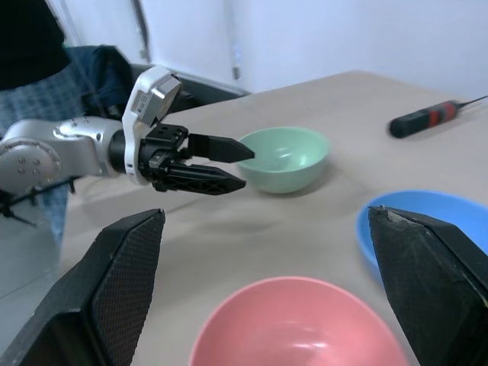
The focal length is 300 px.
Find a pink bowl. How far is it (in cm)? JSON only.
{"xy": [296, 328], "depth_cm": 24.4}
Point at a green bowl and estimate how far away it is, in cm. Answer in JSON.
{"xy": [285, 157], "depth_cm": 45.9}
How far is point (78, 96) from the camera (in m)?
0.888
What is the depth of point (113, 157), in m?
0.300
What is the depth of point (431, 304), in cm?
6.7
